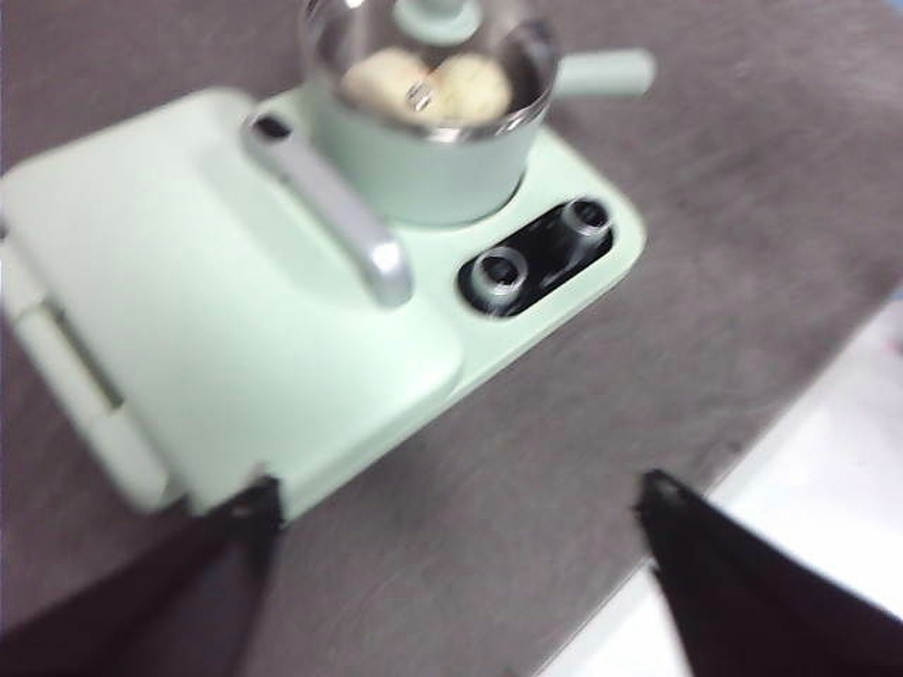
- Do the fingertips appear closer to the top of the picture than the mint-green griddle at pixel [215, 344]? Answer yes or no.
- No.
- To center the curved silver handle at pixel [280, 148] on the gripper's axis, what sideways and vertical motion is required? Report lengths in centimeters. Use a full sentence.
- Aligning the claw with the curved silver handle at pixel [280, 148] in the gripper's own frame takes 10.2 centimeters left and 4.5 centimeters up.
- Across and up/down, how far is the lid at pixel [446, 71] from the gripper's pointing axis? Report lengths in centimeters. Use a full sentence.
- The alignment correction needed for the lid at pixel [446, 71] in the gripper's frame is 1.0 centimeters left and 8.7 centimeters up.
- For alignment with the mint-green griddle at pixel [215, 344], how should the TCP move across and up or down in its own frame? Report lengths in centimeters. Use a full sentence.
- To center the mint-green griddle at pixel [215, 344] on the tool axis, the gripper moves 12.9 centimeters left and 4.9 centimeters down.
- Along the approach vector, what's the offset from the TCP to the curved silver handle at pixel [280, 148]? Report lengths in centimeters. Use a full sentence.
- Moving straight along its axis, the tool tip reaches the level of the curved silver handle at pixel [280, 148] after 26.6 centimeters.
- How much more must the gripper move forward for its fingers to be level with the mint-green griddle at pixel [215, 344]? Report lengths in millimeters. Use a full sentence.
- The remaining forward travel before the fingers are even with the mint-green griddle at pixel [215, 344] is 207 millimeters.
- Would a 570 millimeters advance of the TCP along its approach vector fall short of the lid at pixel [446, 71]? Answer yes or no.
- no
